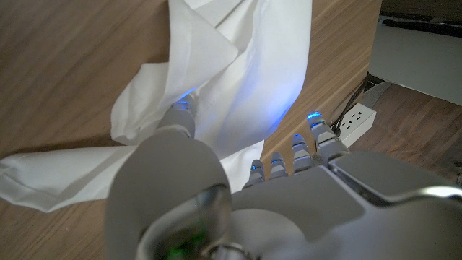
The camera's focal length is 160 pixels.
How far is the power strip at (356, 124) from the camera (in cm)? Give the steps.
True span ~ 6.9 cm
Endpoints: (345, 113), (364, 132)
Span in the image = sqrt((364 - 345)**2 + (132 - 113)**2) = 27 px
Distance = focal length * true span / span in the image = 160 * 6.9 / 27 = 40.9 cm
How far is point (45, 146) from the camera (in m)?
0.148
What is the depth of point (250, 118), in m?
0.172
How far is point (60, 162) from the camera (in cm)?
13.9
